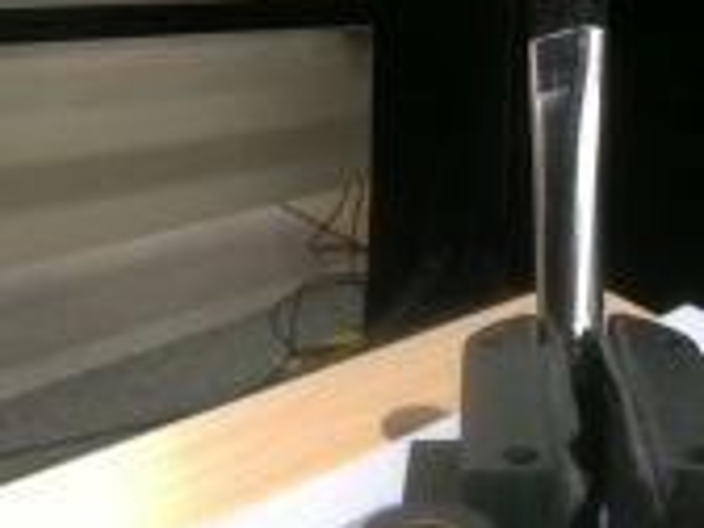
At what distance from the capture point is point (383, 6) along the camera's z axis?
128.8cm

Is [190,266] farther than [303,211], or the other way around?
[303,211]

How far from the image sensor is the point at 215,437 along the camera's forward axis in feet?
1.655

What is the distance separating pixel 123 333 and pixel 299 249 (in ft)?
1.587

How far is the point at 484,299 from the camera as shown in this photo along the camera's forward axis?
5.379 feet

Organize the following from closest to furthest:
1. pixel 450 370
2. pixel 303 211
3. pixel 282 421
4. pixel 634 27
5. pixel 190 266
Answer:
pixel 282 421
pixel 450 370
pixel 634 27
pixel 190 266
pixel 303 211

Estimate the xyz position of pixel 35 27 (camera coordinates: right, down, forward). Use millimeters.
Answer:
(-320, -242, 1015)

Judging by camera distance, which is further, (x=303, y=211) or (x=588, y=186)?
(x=303, y=211)

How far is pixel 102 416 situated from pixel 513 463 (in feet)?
5.426

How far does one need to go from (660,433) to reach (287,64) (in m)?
1.712

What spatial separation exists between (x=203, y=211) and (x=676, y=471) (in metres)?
1.701

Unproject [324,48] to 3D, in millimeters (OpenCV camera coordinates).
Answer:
(-42, -405, 1778)

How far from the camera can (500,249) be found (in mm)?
1587

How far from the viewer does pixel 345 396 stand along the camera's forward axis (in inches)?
21.54

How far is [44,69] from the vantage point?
1.449 m

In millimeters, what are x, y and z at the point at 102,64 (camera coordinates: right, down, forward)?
(-377, -305, 1505)

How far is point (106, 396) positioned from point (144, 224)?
32.1cm

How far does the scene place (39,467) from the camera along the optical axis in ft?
4.954

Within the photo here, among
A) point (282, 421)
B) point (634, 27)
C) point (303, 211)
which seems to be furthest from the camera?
point (303, 211)

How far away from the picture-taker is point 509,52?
4.675 ft

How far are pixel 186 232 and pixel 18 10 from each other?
103.8 cm

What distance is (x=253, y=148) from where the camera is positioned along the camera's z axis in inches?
69.44
